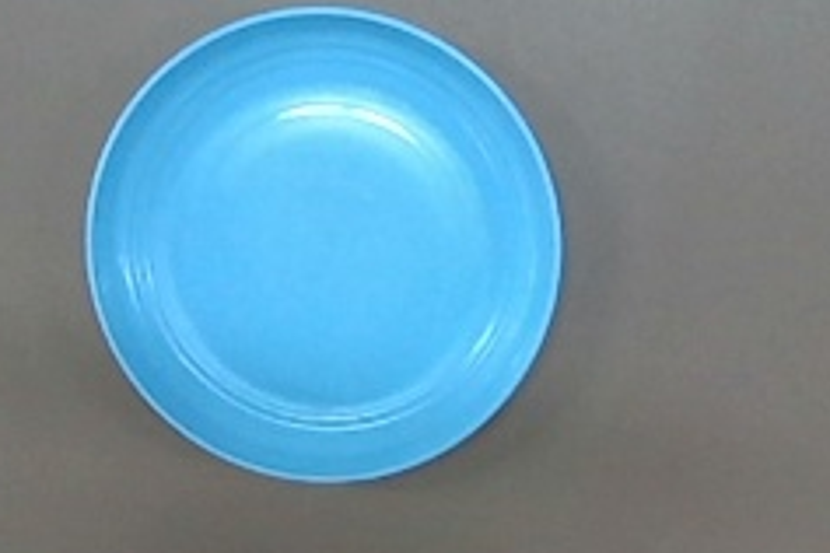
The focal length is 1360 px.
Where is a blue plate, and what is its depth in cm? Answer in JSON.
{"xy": [323, 243], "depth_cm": 57.9}
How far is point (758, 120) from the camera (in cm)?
57.2
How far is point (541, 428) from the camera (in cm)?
60.3
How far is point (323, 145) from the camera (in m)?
0.570
